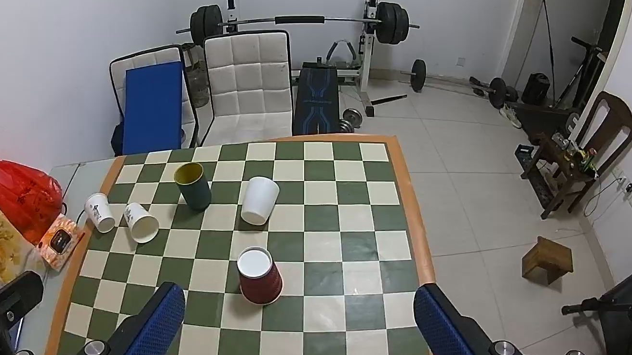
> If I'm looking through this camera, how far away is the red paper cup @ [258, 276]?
The estimated depth of the red paper cup @ [258, 276] from the camera is 49.5 centimetres.
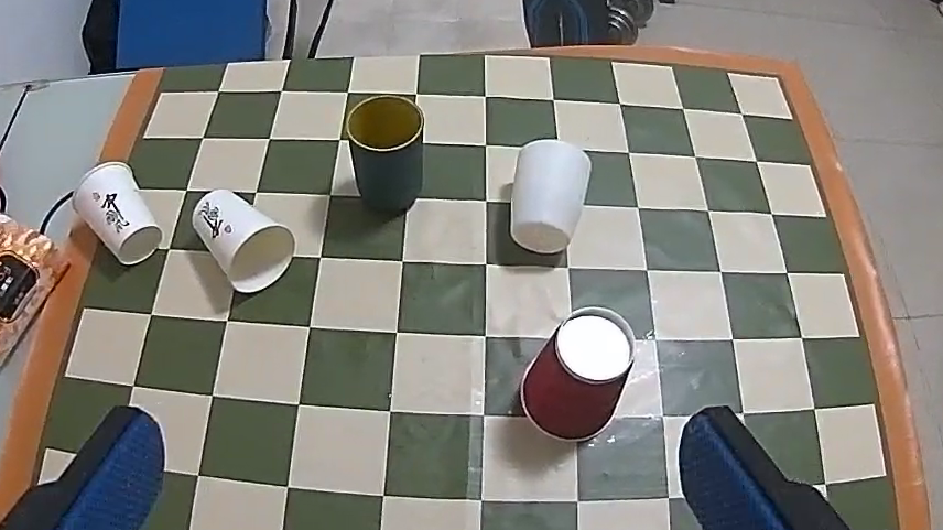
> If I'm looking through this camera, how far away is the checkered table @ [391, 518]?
The estimated depth of the checkered table @ [391, 518] from the camera is 51.5 centimetres.
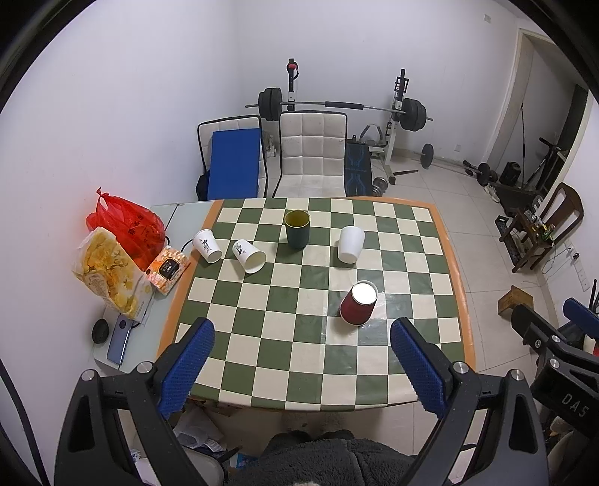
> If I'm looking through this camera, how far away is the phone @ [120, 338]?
The estimated depth of the phone @ [120, 338] from the camera is 51.2 centimetres.
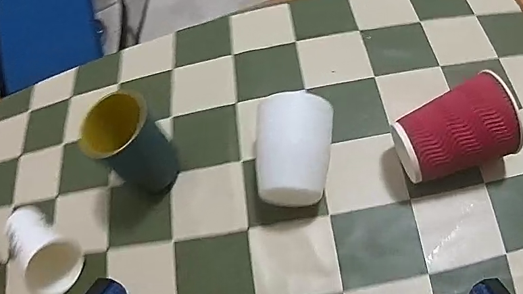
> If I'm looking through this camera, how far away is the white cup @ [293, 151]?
The estimated depth of the white cup @ [293, 151] from the camera is 36.4 centimetres.
